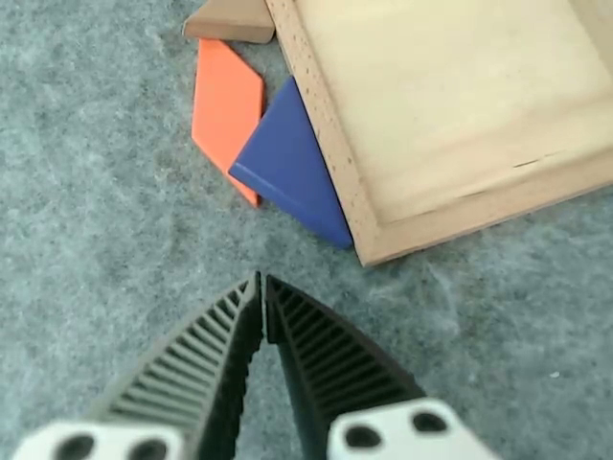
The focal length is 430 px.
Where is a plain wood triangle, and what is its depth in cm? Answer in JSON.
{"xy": [231, 19], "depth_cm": 15.2}
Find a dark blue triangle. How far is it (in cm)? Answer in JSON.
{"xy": [288, 163], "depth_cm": 13.6}
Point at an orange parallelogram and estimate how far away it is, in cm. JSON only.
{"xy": [225, 109], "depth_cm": 14.9}
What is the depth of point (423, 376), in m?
0.132
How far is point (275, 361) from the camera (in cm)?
13.3
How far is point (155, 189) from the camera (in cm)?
14.5
